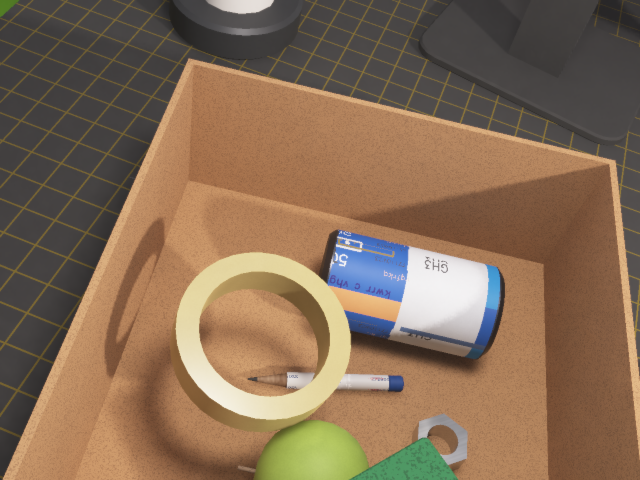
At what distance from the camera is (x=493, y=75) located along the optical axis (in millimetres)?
749

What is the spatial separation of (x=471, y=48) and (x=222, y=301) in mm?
389

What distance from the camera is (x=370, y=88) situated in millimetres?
723

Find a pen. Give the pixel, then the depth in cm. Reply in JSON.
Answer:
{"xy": [346, 384], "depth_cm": 51.5}

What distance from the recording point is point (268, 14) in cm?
70.9

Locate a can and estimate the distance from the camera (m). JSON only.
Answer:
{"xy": [414, 294], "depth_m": 0.506}

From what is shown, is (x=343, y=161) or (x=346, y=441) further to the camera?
(x=343, y=161)

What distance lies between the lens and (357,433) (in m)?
0.505

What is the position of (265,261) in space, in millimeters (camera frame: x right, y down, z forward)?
(-32, 13, 459)

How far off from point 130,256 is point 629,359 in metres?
0.294

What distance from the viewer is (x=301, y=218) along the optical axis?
609 mm

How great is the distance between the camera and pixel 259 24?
698 mm

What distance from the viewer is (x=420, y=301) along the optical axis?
0.506 metres

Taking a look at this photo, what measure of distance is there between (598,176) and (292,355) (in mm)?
246

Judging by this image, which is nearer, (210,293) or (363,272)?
(210,293)

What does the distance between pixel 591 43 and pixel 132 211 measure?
568 mm

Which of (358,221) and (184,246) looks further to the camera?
(358,221)

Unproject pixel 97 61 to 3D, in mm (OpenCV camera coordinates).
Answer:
(-197, -158, 685)

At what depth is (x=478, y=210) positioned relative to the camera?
58.6 cm
